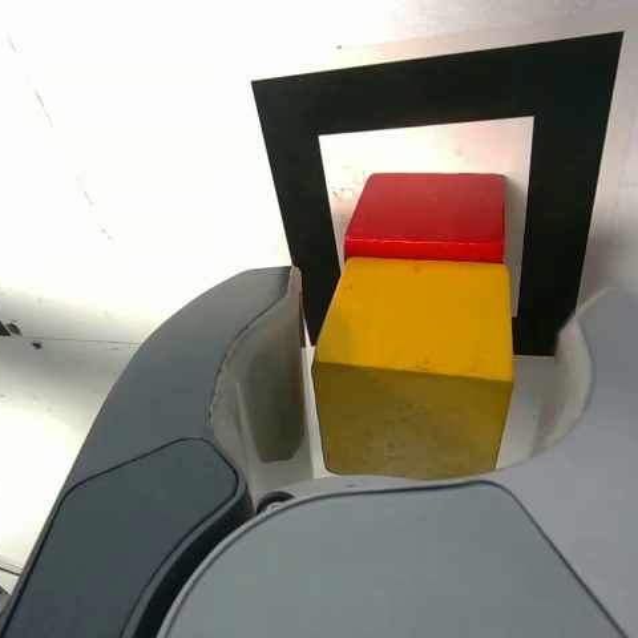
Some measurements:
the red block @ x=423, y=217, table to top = 1.6 inches
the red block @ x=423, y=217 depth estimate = 5.5 inches
